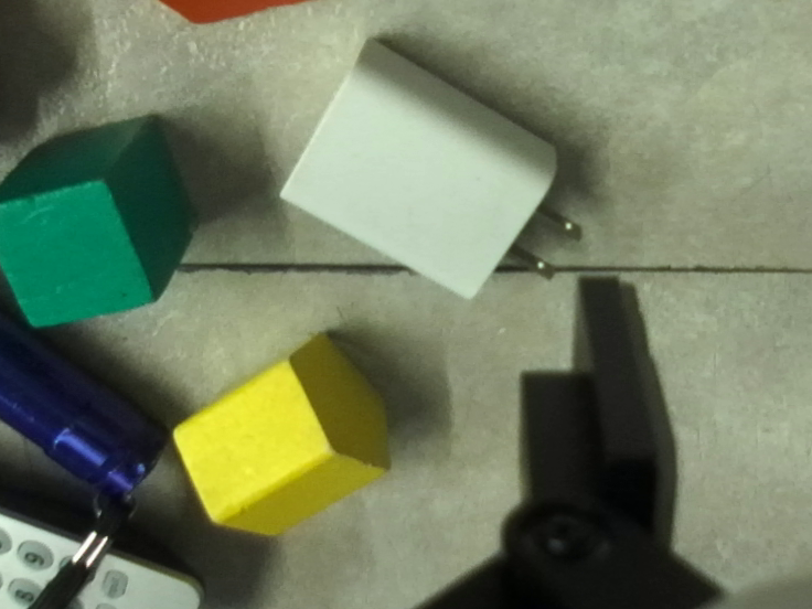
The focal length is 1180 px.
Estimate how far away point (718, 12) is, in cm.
27.2
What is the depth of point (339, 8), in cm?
27.5
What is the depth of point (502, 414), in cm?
32.6
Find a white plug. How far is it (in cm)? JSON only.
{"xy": [427, 174], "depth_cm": 26.8}
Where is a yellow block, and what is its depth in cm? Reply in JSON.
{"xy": [280, 448], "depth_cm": 29.1}
